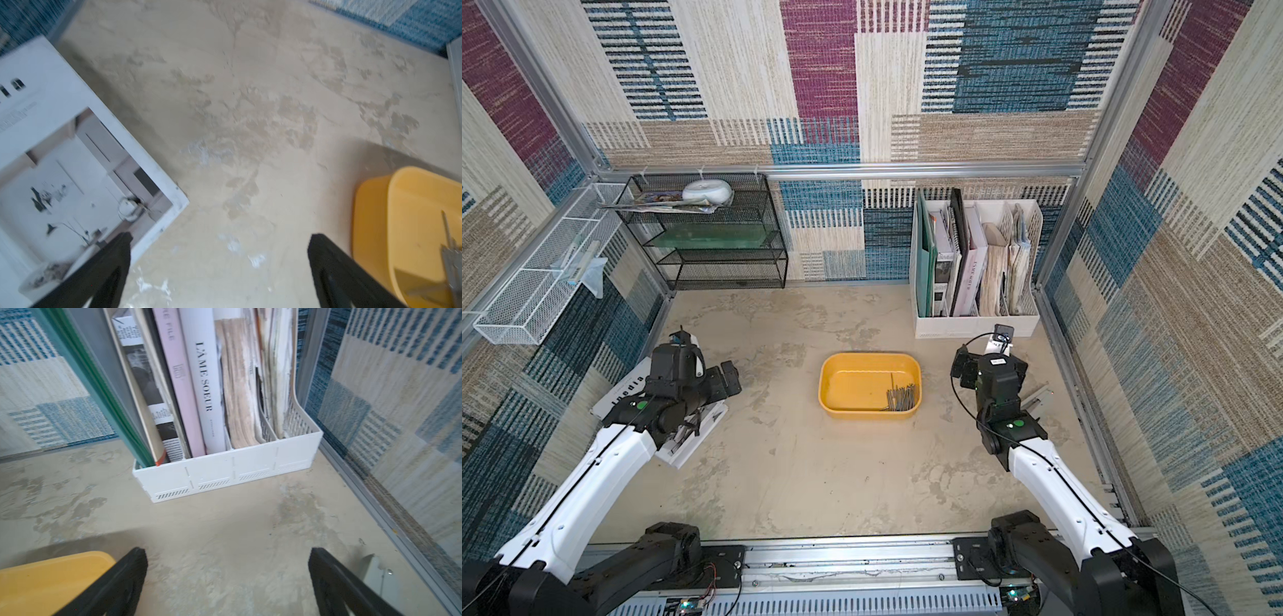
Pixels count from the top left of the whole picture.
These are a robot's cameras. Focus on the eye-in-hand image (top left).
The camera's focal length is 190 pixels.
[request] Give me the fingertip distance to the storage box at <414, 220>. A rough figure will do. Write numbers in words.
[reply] thirty-seven centimetres
